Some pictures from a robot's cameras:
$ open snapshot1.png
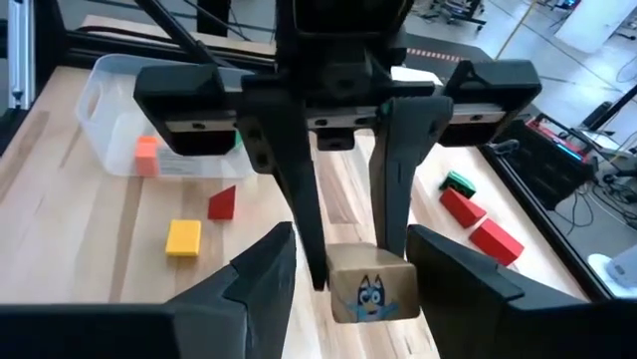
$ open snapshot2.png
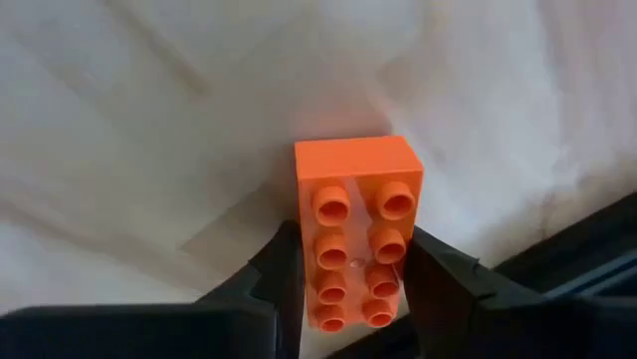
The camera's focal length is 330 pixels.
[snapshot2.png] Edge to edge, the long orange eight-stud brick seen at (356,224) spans 3.1 centimetres.
